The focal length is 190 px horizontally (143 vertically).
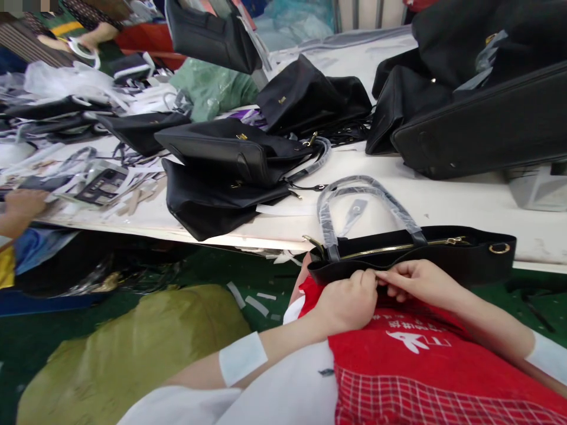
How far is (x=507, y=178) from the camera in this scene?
12.85 inches

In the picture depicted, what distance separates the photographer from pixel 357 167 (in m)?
0.48

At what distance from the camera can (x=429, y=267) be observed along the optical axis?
235 mm

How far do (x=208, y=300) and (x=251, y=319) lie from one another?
11.20 inches

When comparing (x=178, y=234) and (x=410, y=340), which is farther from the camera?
(x=178, y=234)

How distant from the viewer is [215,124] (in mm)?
579

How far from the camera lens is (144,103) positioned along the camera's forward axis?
1.19 meters

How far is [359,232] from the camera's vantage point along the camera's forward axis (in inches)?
14.60

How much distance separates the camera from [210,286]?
1.10 m

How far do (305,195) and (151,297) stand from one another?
0.96 meters

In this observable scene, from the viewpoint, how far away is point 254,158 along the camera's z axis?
0.43m

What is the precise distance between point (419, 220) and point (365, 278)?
215 millimetres

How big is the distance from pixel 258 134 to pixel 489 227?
696 millimetres

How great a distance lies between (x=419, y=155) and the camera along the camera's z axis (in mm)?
342

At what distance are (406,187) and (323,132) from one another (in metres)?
0.39

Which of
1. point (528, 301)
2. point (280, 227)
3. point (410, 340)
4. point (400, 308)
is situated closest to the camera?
point (410, 340)

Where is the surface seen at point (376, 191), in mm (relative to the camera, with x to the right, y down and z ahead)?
(214, -65, 391)

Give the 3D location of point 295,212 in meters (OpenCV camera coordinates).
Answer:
(0.034, 0.001, 0.473)

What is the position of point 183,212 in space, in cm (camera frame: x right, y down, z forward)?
(-18.2, 0.0, 39.3)

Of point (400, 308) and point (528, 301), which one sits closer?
point (400, 308)

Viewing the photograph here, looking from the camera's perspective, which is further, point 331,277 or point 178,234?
point 178,234

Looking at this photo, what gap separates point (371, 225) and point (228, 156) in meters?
0.38

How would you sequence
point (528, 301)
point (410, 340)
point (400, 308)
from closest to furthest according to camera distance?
point (410, 340) → point (400, 308) → point (528, 301)
